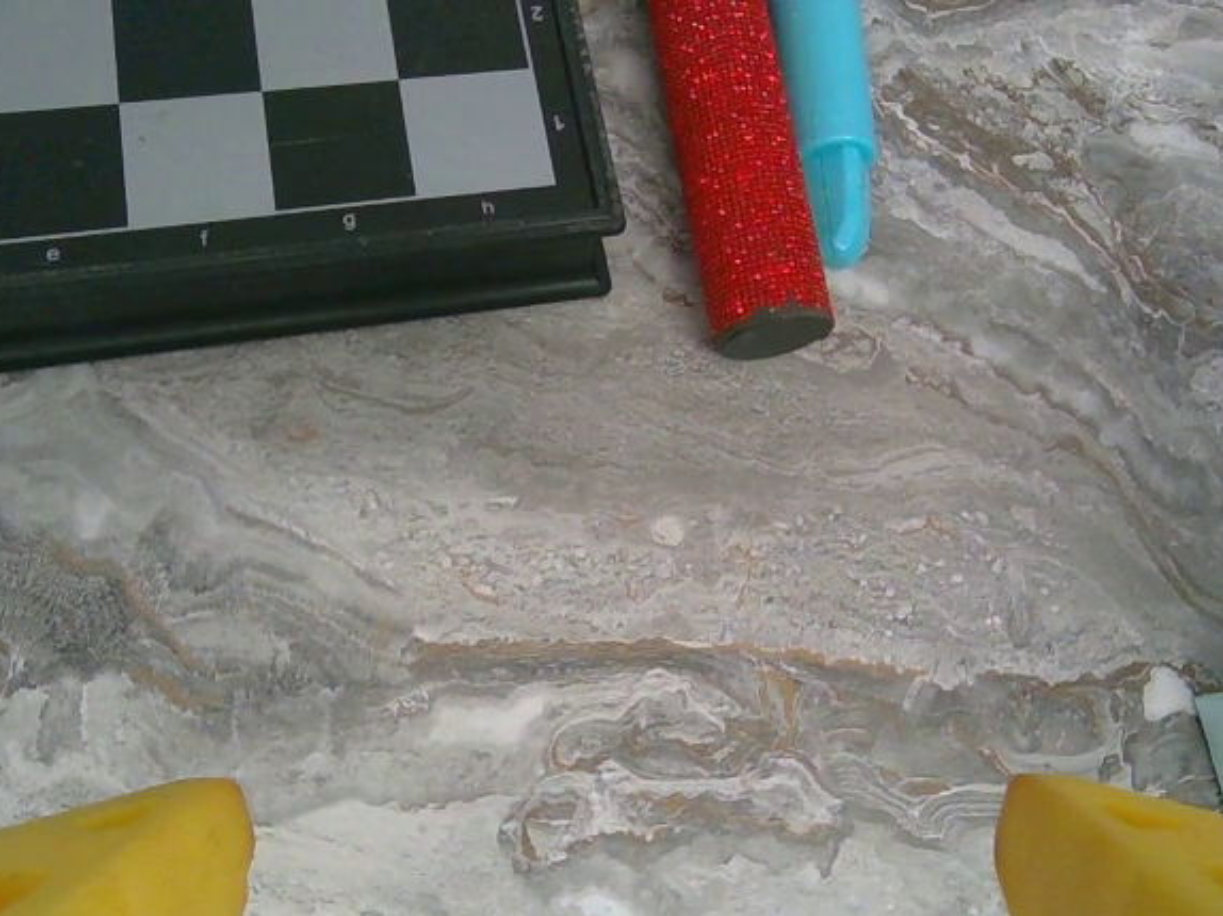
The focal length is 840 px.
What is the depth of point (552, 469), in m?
0.273
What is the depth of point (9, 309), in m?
0.231
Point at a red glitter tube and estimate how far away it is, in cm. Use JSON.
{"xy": [753, 224], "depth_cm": 26.2}
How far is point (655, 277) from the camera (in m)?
0.292
